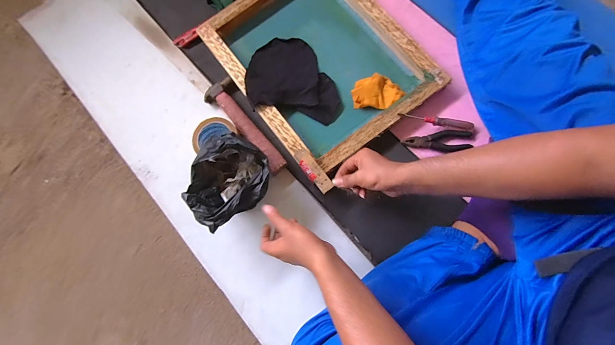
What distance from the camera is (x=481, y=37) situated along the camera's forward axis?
587mm

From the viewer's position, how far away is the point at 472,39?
603mm

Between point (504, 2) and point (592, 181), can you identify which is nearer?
point (592, 181)

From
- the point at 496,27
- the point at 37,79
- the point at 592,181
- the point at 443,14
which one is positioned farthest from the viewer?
the point at 37,79

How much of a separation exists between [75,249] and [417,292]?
0.728 metres

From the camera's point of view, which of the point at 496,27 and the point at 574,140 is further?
the point at 496,27

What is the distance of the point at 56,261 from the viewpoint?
0.629 meters

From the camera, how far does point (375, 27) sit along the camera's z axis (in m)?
0.657

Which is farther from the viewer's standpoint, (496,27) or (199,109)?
(199,109)

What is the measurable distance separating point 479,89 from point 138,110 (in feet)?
2.516

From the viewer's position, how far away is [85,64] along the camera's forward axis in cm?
69.8

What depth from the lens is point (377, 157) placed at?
50.2 cm

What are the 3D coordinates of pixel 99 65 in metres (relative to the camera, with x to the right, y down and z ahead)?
(-0.513, -0.265, 0.697)

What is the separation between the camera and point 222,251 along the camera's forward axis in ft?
1.996

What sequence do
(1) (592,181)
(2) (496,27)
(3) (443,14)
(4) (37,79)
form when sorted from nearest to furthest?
(1) (592,181) < (2) (496,27) < (3) (443,14) < (4) (37,79)

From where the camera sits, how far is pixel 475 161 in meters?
0.410

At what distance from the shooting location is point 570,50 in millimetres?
465

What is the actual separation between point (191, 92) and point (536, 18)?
71.8 centimetres

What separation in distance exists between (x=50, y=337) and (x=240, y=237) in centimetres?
44.8

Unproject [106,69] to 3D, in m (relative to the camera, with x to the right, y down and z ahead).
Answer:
(-0.496, -0.253, 0.695)

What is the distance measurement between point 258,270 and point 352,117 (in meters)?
0.396

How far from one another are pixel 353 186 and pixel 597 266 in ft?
1.101

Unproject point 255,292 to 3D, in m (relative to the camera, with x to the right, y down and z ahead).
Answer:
(-0.108, 0.247, 0.581)
